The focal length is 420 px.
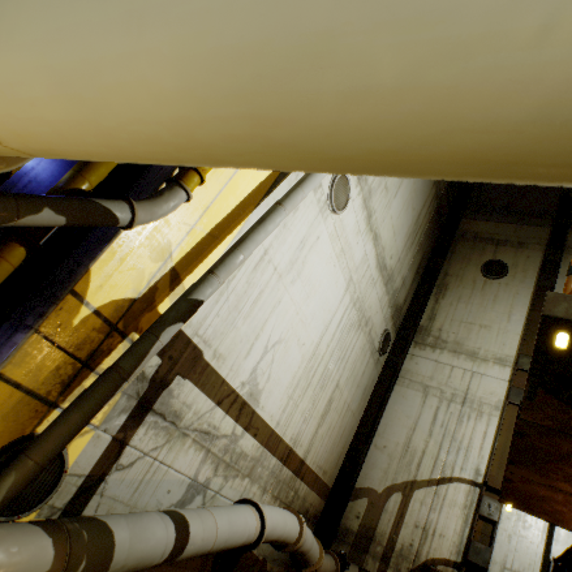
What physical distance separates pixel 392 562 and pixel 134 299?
30.1 ft

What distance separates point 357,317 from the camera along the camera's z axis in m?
10.2

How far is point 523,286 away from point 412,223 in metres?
4.21

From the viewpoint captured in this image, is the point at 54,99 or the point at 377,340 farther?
the point at 377,340

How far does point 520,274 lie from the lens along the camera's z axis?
13318 millimetres

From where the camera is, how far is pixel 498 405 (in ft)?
36.4

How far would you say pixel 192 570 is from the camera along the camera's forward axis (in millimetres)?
6468

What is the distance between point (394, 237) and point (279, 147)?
11.1 metres

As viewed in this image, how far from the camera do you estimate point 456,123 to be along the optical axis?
0.49 meters

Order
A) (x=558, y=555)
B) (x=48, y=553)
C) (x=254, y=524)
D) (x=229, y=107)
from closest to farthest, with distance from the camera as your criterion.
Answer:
(x=229, y=107) → (x=48, y=553) → (x=254, y=524) → (x=558, y=555)

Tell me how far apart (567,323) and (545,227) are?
13238 mm

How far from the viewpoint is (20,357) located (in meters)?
3.74

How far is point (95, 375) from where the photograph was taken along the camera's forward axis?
174 inches

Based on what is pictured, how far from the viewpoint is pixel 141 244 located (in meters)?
4.59

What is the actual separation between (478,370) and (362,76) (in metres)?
12.9

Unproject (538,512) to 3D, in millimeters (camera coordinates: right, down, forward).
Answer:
(4184, 3758, 6743)

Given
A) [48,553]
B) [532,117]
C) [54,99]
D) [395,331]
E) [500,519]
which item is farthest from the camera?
[395,331]

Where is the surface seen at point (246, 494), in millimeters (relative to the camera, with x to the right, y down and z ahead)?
(-699, 3767, 7417)

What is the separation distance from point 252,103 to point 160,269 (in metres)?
4.49

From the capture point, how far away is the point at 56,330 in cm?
397

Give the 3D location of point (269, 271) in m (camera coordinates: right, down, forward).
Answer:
(-0.27, -0.22, 6.70)

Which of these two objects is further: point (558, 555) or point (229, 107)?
point (558, 555)

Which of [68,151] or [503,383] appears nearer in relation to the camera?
[68,151]
